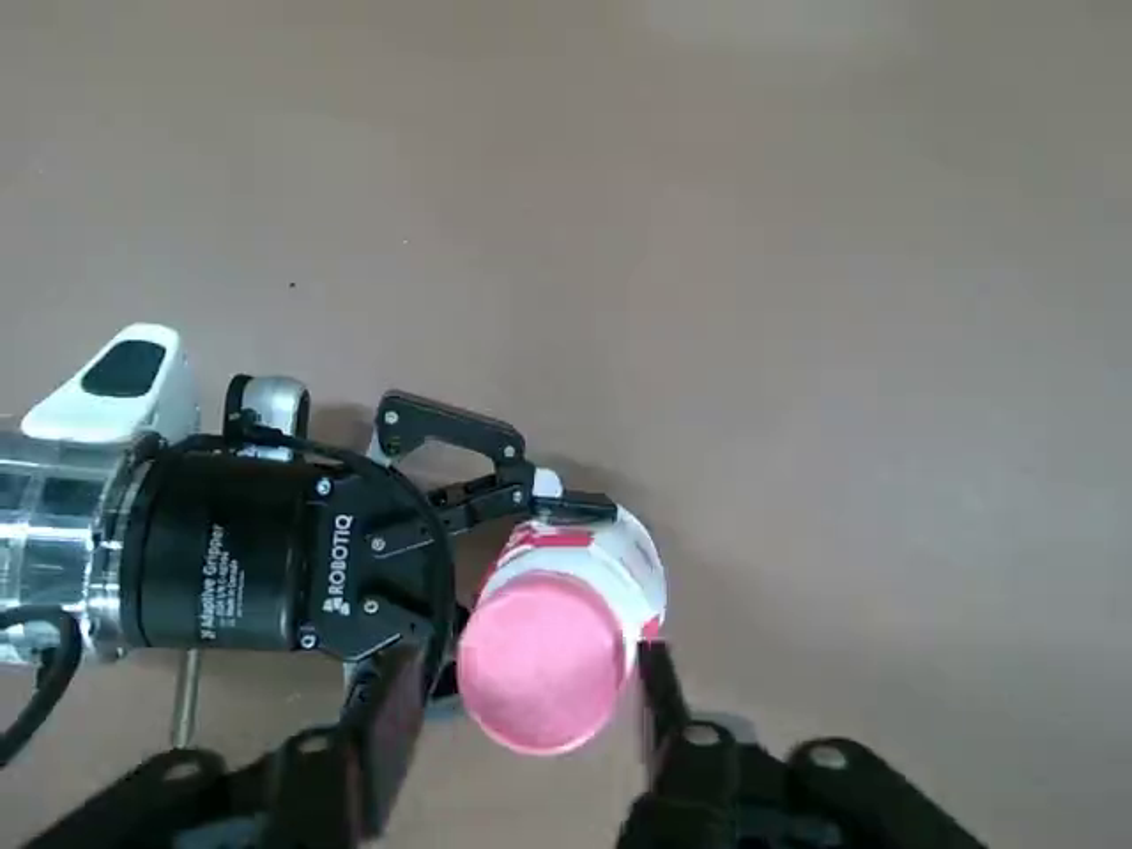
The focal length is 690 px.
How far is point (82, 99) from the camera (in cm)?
41.1
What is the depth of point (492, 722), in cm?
16.5
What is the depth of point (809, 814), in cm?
9.5
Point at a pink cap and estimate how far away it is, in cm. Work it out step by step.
Position in the image: (540, 655)
Endpoints: (512, 749), (569, 578)
Size in the image = √((569 - 512)² + (749 - 578)²) = 180 px
Actual size ≈ 4.3 cm
Distance = focal length · actual size / size in the image = 690 · 4.3 / 180 = 16.5 cm
